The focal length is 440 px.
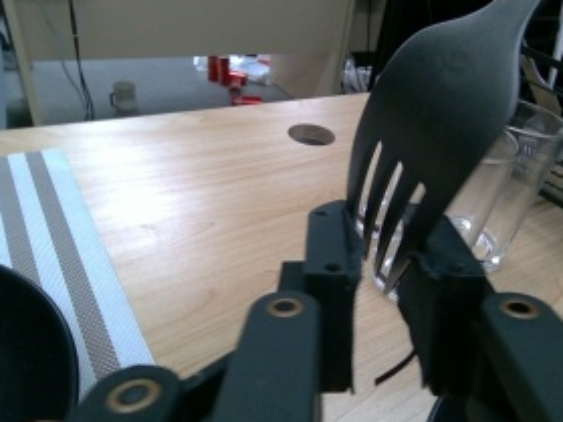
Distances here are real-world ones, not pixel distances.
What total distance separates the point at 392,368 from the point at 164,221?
18.3 centimetres

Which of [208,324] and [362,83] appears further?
[362,83]

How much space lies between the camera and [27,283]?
225mm

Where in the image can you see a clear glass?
[497, 184]

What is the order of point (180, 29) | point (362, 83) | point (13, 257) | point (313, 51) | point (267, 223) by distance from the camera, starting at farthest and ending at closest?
point (362, 83), point (313, 51), point (180, 29), point (267, 223), point (13, 257)

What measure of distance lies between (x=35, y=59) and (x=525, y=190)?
151.2 cm

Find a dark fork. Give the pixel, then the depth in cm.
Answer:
(438, 106), 8.0 cm

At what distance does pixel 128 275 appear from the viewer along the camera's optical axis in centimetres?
27.3

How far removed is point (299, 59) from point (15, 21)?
1.196 meters

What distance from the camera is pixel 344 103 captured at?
53.1 centimetres

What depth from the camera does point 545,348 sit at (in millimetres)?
59

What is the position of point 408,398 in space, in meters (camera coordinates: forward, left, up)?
(0.216, -0.065, -0.096)

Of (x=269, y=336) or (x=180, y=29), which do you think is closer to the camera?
(x=269, y=336)

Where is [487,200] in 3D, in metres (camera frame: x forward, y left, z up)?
(0.218, -0.108, 0.005)

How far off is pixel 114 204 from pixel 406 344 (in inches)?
8.78

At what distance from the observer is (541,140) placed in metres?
0.233

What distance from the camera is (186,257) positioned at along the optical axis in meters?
0.289

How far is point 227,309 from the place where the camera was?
25.6cm

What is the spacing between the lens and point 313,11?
1.736 metres
